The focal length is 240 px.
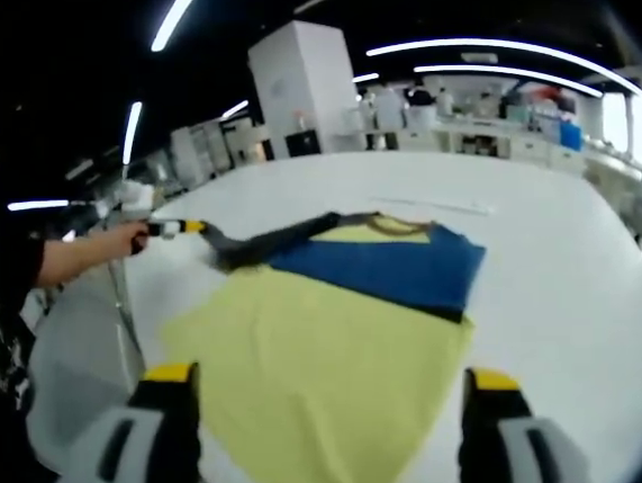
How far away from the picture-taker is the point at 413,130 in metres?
2.084

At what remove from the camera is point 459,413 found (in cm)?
12.6

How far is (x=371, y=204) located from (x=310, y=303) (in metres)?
0.288

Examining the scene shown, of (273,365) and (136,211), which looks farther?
(136,211)

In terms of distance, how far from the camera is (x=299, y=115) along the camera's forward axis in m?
2.566

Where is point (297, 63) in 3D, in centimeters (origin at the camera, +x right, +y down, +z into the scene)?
(-28.0, -205.8, 216.8)

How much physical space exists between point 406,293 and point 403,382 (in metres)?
0.106

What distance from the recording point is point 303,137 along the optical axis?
99.84 inches

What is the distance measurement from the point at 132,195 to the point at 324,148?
2.529 m

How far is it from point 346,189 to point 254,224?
247 millimetres

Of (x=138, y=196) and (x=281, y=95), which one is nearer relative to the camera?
(x=138, y=196)

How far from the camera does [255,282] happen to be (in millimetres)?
346

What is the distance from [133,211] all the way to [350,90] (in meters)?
2.954

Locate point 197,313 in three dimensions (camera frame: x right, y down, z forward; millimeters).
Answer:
(-192, 108, 319)

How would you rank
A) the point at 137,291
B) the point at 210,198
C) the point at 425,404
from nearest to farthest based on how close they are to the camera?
1. the point at 425,404
2. the point at 137,291
3. the point at 210,198

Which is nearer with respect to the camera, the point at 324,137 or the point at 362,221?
the point at 362,221

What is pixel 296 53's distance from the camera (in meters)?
2.085

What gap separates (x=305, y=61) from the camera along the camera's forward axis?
2.125 meters

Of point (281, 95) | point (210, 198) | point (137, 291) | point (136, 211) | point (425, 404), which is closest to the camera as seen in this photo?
point (425, 404)

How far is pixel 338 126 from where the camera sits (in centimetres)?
260.9

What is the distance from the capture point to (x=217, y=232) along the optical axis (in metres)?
0.476

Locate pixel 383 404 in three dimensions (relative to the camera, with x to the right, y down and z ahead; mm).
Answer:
(51, 132, 155)

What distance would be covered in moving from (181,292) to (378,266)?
1.154 feet
